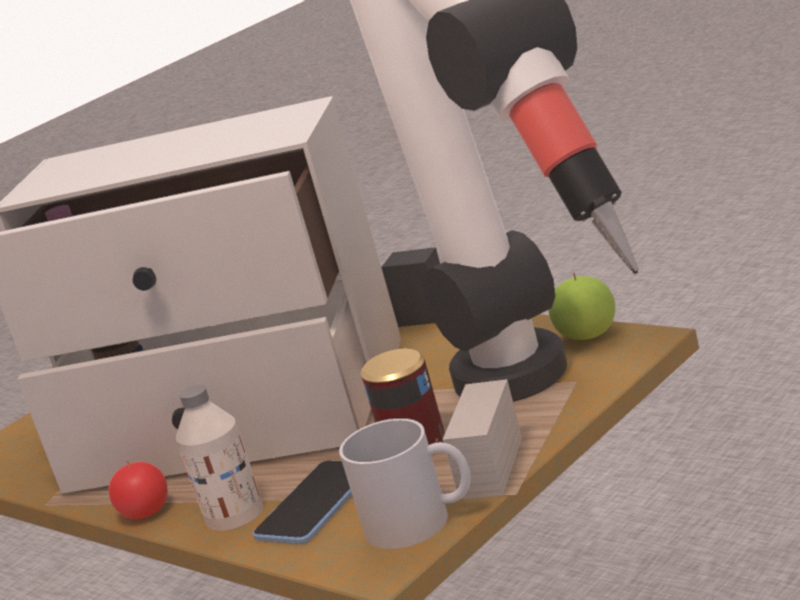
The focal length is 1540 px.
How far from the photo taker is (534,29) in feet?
5.113

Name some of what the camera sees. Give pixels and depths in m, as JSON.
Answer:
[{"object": "bottle", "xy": [216, 462], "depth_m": 1.674}, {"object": "phone", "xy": [307, 506], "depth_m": 1.690}]

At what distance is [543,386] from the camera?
1812mm

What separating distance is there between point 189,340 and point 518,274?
0.461m

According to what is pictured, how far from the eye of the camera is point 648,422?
9.644 feet

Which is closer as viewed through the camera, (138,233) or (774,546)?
(138,233)

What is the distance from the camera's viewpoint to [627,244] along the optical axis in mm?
1529

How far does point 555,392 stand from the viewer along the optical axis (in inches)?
71.15

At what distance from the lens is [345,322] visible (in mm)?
1839

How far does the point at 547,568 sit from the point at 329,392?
3.031 ft

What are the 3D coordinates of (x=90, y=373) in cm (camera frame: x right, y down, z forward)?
(-36.3, 8.6, 180.8)

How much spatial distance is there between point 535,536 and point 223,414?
1110 mm

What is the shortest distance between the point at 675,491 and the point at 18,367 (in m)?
2.049

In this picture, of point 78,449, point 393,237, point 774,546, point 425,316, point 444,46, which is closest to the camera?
point 444,46

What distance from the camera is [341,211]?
73.88 inches

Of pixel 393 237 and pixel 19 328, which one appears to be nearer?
pixel 19 328

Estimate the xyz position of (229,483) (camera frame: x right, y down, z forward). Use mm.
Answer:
(-186, 201, 1686)

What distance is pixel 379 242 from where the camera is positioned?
167.73 inches
